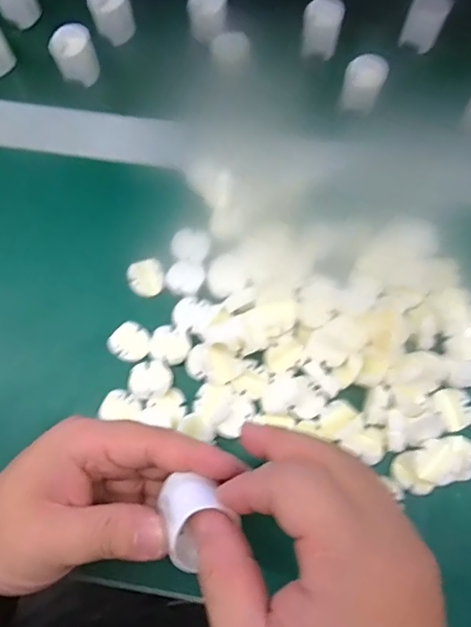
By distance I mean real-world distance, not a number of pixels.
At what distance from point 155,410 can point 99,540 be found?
4.73 inches

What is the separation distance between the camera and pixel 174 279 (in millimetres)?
346

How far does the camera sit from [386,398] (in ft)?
1.016

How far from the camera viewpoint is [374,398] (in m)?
0.313

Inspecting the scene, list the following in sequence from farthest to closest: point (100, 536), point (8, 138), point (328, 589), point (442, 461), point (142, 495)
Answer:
point (8, 138)
point (442, 461)
point (142, 495)
point (100, 536)
point (328, 589)

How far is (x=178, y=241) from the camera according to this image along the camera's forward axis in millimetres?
358

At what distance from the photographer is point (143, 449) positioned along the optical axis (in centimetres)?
22.1

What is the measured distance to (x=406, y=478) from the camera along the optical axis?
1.020 ft

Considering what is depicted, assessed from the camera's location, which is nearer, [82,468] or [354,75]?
[82,468]

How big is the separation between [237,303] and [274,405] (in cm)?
7.3

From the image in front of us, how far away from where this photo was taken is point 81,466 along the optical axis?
0.225 meters

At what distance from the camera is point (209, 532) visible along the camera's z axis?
19.6cm

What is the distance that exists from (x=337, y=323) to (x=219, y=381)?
88mm

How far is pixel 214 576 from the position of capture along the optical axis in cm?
18.6

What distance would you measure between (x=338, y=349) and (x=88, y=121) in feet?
0.992

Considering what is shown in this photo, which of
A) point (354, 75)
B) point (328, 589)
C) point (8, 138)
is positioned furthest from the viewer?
point (8, 138)

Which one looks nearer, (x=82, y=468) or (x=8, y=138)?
(x=82, y=468)

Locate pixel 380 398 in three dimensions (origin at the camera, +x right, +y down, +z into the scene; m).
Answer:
(0.093, 0.054, 0.311)

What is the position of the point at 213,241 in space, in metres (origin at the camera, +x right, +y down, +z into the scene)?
(-0.016, -0.053, 0.358)

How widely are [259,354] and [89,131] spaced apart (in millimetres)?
267

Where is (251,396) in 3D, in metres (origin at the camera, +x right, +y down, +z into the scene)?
(0.011, 0.055, 0.326)

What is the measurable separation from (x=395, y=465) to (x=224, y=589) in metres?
0.173

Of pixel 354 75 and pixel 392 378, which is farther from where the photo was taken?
pixel 354 75
